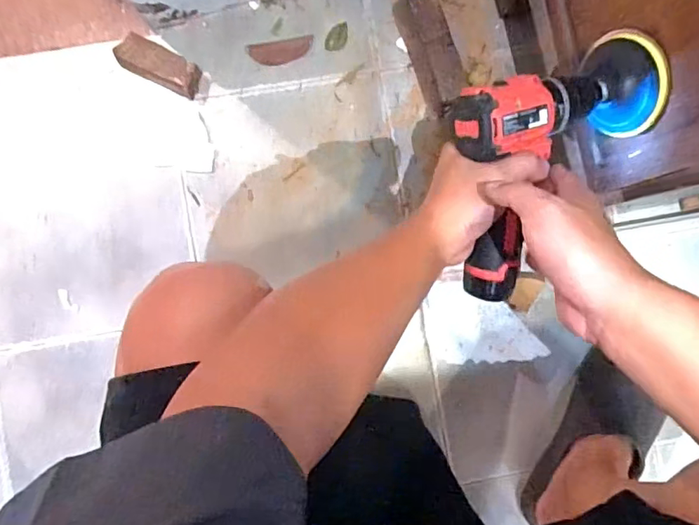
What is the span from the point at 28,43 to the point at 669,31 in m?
0.80

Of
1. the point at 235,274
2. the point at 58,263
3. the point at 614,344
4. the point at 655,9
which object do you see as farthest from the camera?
the point at 58,263

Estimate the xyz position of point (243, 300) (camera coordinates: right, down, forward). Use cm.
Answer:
(-7.8, 2.8, 39.8)

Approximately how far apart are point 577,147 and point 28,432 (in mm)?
808

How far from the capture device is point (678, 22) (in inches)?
17.88

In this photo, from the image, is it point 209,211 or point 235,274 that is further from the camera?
point 209,211

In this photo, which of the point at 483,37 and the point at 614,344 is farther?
the point at 483,37

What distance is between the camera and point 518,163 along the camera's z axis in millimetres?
451

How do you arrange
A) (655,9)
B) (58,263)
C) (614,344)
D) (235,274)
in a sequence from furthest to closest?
(58,263)
(655,9)
(235,274)
(614,344)

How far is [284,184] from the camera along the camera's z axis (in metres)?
0.77

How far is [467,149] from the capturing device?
1.477 feet

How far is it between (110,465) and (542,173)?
1.263 feet

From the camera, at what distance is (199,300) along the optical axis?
38.5 cm

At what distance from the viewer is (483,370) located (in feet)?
2.56

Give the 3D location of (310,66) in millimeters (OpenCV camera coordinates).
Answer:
(-56, -282, 780)

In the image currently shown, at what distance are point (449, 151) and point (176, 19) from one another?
1.688 ft

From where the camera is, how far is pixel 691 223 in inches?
30.99

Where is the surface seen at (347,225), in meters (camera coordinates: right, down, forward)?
(-0.003, -0.053, 0.780)

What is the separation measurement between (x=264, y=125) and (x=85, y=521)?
24.70 inches

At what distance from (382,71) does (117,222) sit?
438 millimetres

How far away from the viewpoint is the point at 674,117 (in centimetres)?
48.8

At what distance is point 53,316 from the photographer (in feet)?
2.44

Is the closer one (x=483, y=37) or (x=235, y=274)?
(x=235, y=274)
